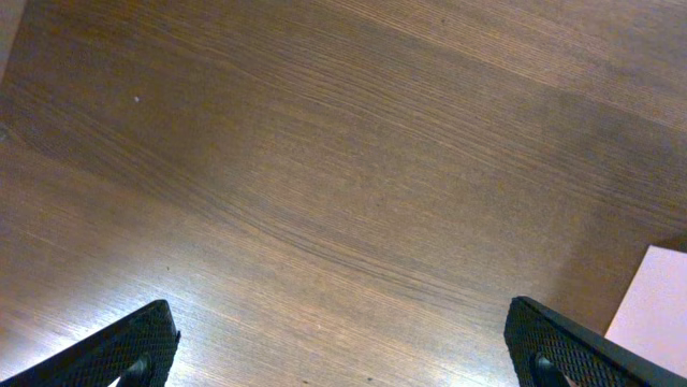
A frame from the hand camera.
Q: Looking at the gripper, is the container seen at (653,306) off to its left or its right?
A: Right
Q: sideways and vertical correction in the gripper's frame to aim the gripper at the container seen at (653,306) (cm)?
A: 30.8 centimetres to the right, then 18.1 centimetres down
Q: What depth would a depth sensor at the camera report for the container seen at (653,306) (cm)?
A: About 34.5 centimetres
